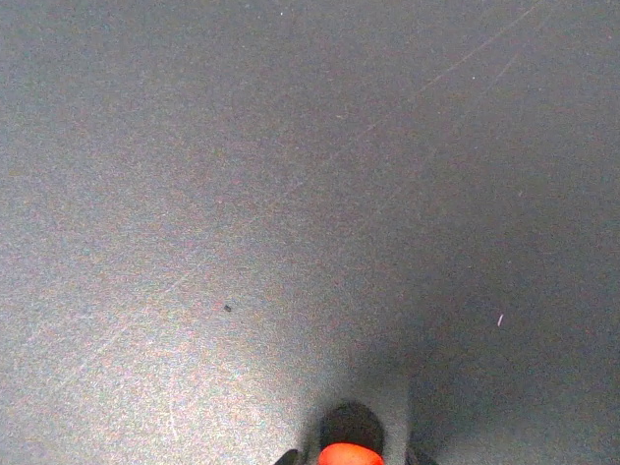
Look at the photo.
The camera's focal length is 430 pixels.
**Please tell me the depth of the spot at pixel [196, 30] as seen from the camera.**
4.6 inches.

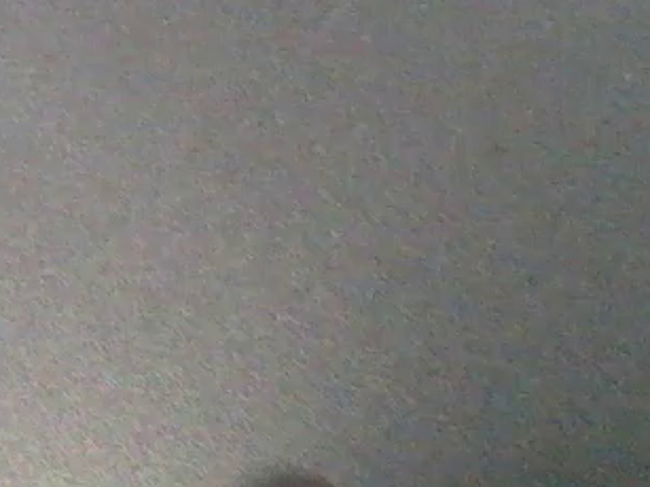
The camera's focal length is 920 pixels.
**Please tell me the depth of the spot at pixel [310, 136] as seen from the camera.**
5.1 inches.

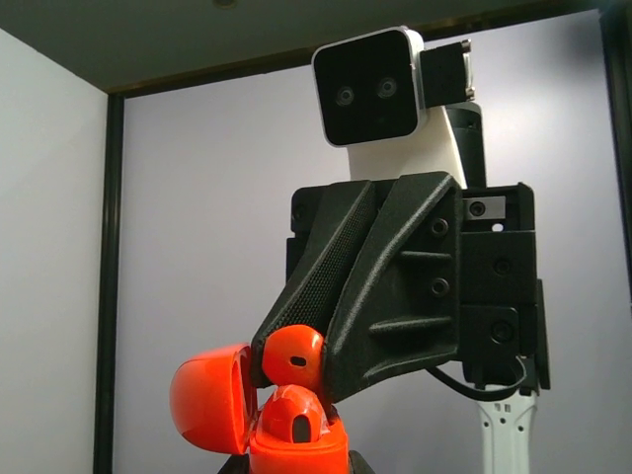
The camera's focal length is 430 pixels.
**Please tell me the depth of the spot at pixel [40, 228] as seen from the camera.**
32.0 inches.

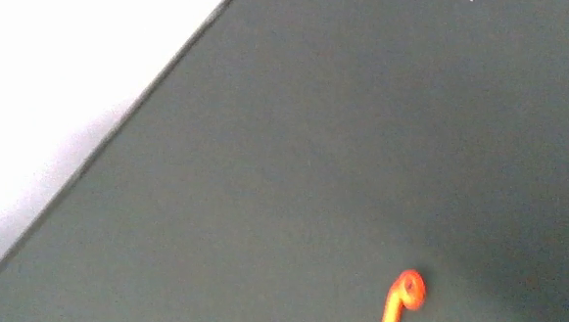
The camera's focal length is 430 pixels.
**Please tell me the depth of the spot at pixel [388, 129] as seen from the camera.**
10.0 inches.

